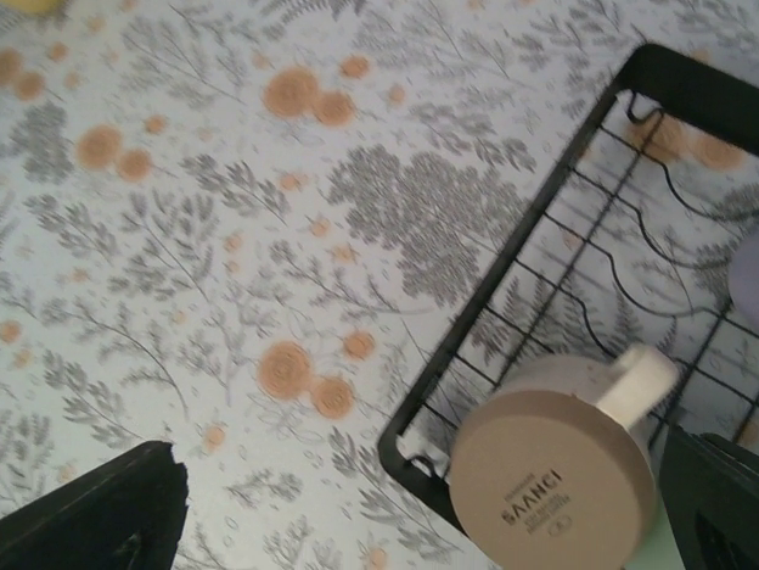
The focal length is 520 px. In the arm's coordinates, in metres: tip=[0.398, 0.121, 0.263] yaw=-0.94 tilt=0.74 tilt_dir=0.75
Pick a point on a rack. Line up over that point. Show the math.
Rack: at (605, 278)
Spot straight below the gripper: (473, 450)
Gap right in the image ~ 0.086 m
Gap up in the image ~ 0.107 m
Image right, in the arm's axes = (cos(yaw), sin(yaw)) = (cos(-0.94), sin(-0.94)) = (0.590, -0.808)
Image up, in the arm's axes = (-sin(yaw), cos(yaw)) = (0.808, 0.590)
Move = gap right * image right + gap up * image up = 0.086 * (0.590, -0.808) + 0.107 * (0.808, 0.590) = (0.137, -0.006) m
New position = tip + move = (0.398, 0.121) + (0.137, -0.006) = (0.535, 0.115) m
Distance to move = sqrt(0.137**2 + (-0.006)**2) = 0.137 m
Lined up before the move (within 0.02 m)? 0.137 >= 0.02, so no
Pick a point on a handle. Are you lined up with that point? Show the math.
Handle: at (645, 372)
Spot straight below the gripper: (473, 450)
Gap right in the image ~ 0.076 m
Gap up in the image ~ 0.033 m
Image right, in the arm's axes = (cos(yaw), sin(yaw)) = (cos(-0.94), sin(-0.94)) = (0.590, -0.808)
Image up, in the arm's axes = (-sin(yaw), cos(yaw)) = (0.808, 0.590)
Move = gap right * image right + gap up * image up = 0.076 * (0.590, -0.808) + 0.033 * (0.808, 0.590) = (0.072, -0.042) m
New position = tip + move = (0.398, 0.121) + (0.072, -0.042) = (0.470, 0.079) m
Distance to move = sqrt(0.072**2 + (-0.042)**2) = 0.083 m
Lined up (within 0.02 m)? 0.083 >= 0.02, so no
